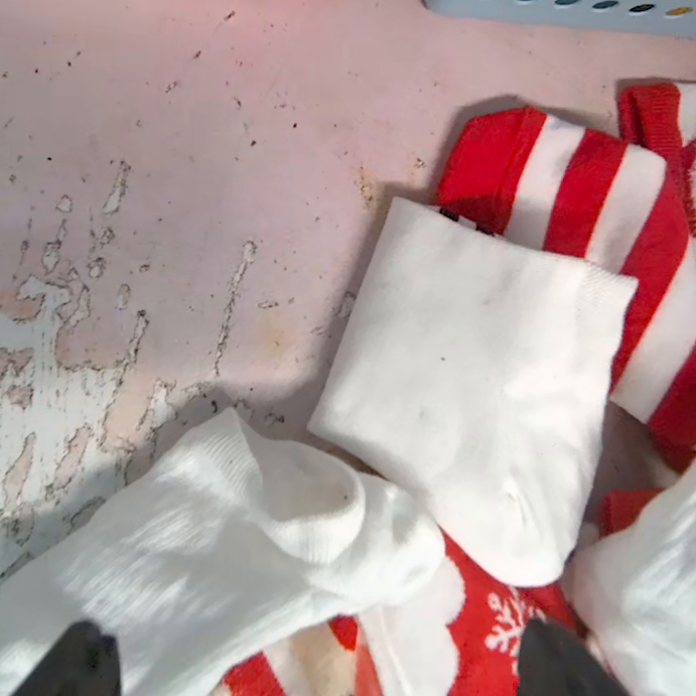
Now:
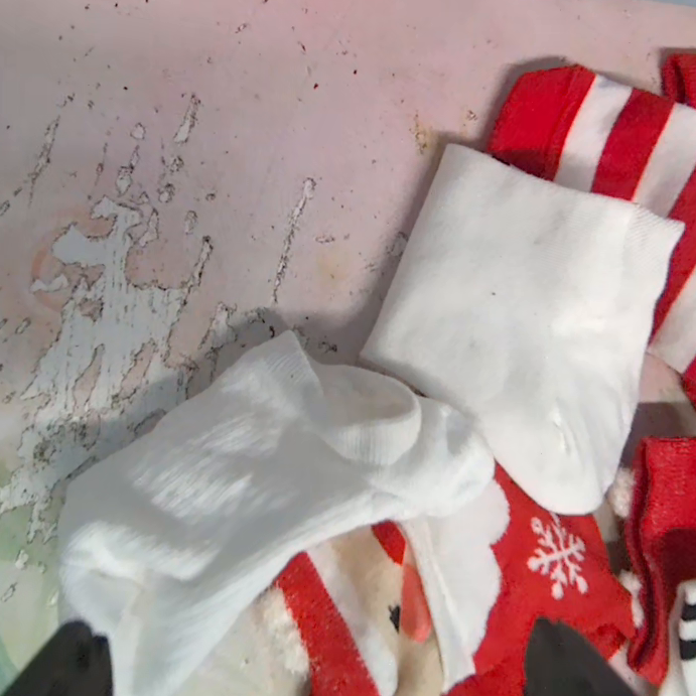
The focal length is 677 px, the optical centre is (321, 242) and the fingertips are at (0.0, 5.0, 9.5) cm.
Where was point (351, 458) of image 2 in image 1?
[291, 554]
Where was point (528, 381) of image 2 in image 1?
[480, 451]
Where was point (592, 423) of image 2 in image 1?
[550, 488]
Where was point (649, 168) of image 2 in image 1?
[604, 214]
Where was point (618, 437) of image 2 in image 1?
[580, 496]
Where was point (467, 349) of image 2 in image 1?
[417, 418]
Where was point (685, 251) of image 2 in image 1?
[642, 301]
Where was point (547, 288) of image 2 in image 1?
[498, 351]
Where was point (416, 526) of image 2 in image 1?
[368, 613]
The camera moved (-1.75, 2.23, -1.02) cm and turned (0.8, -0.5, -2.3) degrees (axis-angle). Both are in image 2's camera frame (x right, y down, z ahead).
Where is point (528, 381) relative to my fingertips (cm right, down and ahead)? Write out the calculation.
Match in image 1: (480, 451)
Lens distortion: small
Corrected for the turn = (480, 451) rotated by (-0.8, 0.5, 2.3) degrees = (478, 468)
Shift in y = 468 - 381 = 87 px
Pixels from centre = 468 - 242 = 226 px
Depth = (focal length * move down - pixels from centre * move ahead) / shift = (677 * 2.23 - 226 * (-1.02)) / 87 = (1509.71 - (-230.52)) / 87 = 1740.23 / 87 = 20.0 cm
Right of the camera ~ 6.1 cm
Down from the camera ~ 3.8 cm
Offset = (right, down, depth) - fingertips = (6.1, 3.8, 20.0) - (0.0, 5.0, 9.5) = (6.1, -1.2, 10.5) cm
Is that point where the fingertips would close? no
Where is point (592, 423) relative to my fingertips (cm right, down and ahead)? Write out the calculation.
Match in image 1: (550, 488)
Lens distortion: small
Corrected for the turn = (550, 488) rotated by (-0.8, 0.5, 2.3) degrees = (547, 509)
Shift in y = 509 - 423 = 86 px
Pixels from centre = 509 - 242 = 267 px
Depth = (focal length * move down - pixels from centre * move ahead) / shift = (677 * 2.23 - 267 * (-1.02)) / 86 = (1509.71 - (-272.34)) / 86 = 1782.05 / 86 = 20.7 cm
Right of the camera ~ 8.3 cm
Down from the camera ~ 5.2 cm
Offset = (right, down, depth) - fingertips = (8.3, 5.2, 20.7) - (0.0, 5.0, 9.5) = (8.3, 0.2, 11.2) cm
Is that point where the fingertips would close? no
